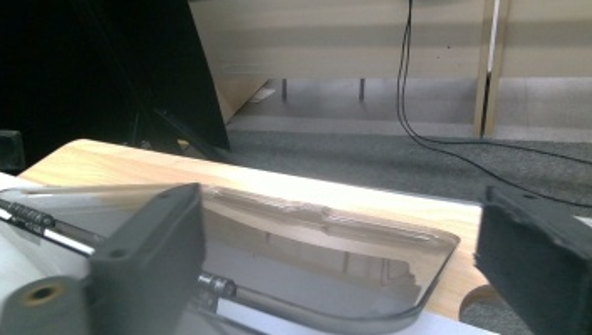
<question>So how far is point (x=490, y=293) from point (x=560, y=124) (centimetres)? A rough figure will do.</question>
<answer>That's roughly 137 cm.</answer>
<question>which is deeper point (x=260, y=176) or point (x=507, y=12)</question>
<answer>It would be point (x=507, y=12).</answer>
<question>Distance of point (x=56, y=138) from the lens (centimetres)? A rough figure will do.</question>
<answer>The camera is 125 cm from point (x=56, y=138).</answer>
